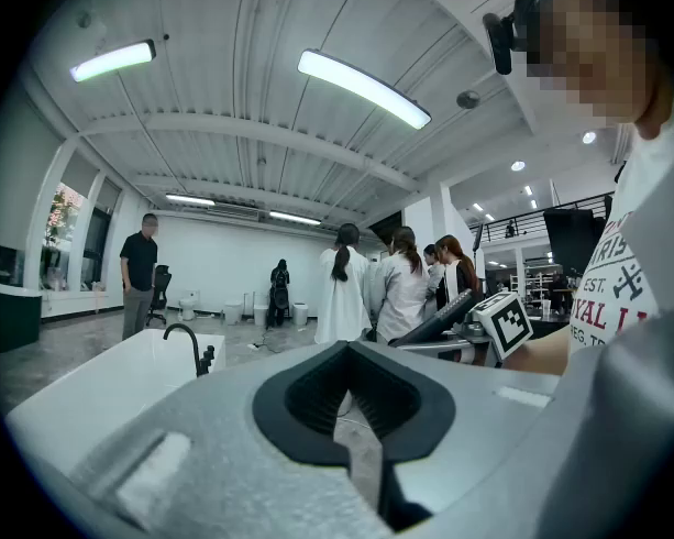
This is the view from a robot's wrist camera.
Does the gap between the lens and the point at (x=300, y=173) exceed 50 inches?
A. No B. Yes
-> B
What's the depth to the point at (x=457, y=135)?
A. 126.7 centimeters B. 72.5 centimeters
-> A
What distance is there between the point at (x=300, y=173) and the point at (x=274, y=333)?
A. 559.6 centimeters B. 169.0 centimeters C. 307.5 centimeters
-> C
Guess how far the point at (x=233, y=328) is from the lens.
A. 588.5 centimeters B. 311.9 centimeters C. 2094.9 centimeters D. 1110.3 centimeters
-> B
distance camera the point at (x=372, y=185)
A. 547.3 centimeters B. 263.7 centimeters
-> B
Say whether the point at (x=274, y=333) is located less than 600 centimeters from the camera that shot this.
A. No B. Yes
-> B
